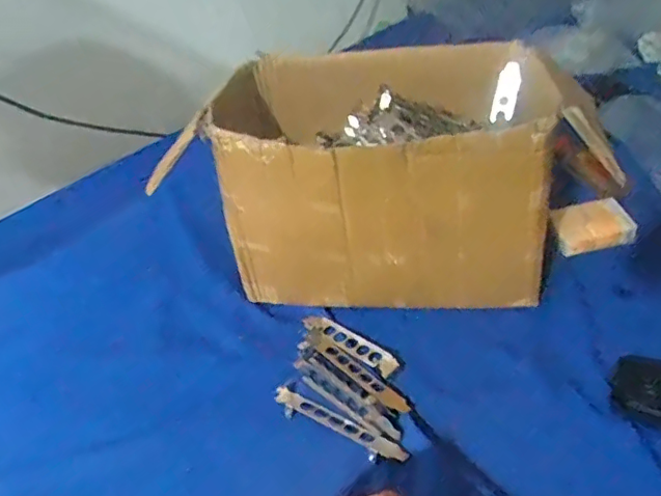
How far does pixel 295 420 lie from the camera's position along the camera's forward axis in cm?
50.2

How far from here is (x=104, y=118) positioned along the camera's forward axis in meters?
1.030

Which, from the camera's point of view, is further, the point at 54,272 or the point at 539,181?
the point at 54,272

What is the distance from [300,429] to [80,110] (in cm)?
74.8

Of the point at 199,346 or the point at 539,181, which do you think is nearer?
the point at 539,181

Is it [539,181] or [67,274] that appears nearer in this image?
[539,181]

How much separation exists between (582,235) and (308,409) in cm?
34.1

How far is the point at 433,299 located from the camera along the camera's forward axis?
56.4cm

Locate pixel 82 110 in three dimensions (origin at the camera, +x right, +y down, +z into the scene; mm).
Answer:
(-411, -229, 1014)

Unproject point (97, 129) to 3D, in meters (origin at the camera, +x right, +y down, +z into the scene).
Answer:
(-0.393, -0.201, 1.029)

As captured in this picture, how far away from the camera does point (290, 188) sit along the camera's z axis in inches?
19.73

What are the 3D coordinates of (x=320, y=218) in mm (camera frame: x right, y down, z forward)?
(-9, -26, 517)

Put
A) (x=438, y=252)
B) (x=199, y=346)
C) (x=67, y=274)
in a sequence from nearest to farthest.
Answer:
(x=438, y=252) < (x=199, y=346) < (x=67, y=274)

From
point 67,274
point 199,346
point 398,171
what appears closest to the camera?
point 398,171

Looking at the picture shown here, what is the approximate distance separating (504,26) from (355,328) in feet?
2.768

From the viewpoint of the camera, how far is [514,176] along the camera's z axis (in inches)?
18.57

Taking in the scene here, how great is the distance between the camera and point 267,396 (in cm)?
52.0

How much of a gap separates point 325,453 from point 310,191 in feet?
0.696

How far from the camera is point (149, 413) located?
53.3cm

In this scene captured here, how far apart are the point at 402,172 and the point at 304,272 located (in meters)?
0.150

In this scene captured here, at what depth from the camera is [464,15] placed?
1.308 m

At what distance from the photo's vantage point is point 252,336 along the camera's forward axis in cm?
57.2

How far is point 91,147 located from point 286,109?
520 mm
